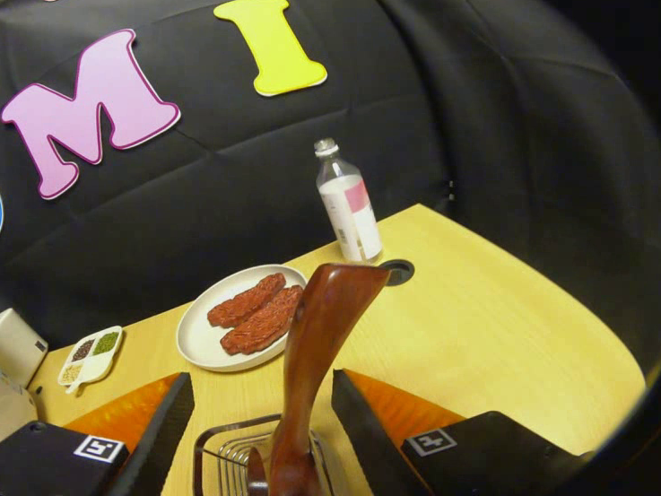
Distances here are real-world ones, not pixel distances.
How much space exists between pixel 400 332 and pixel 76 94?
28.04 inches

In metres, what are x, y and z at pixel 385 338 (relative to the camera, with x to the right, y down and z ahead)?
(0.062, 0.106, 0.287)

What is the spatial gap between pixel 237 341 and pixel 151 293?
364mm

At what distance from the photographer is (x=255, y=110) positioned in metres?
0.486

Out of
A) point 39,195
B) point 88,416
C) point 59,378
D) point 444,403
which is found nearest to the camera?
point 88,416

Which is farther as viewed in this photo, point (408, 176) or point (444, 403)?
point (408, 176)

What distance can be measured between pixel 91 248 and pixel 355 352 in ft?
1.864

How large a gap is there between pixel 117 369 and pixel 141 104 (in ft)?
1.817

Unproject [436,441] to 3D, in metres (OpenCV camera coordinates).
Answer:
(0.040, 0.068, 0.067)

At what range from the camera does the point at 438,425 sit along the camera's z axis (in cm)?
8.1

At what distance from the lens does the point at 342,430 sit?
20.4 cm

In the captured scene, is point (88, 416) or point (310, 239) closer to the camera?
point (88, 416)

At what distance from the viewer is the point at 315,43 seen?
18.31 inches

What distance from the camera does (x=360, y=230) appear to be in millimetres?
378

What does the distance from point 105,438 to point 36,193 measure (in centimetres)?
64.4

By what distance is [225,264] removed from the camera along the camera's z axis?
0.587 metres

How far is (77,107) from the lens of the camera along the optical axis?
0.326 meters

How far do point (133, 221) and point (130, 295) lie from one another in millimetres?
203

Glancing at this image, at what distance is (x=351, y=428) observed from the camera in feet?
0.344

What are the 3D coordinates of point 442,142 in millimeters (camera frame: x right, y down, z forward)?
(313, -308, 672)

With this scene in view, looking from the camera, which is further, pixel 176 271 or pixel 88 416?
pixel 176 271

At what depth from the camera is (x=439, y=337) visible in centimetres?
26.4

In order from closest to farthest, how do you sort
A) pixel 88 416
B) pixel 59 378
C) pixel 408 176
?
1. pixel 88 416
2. pixel 59 378
3. pixel 408 176
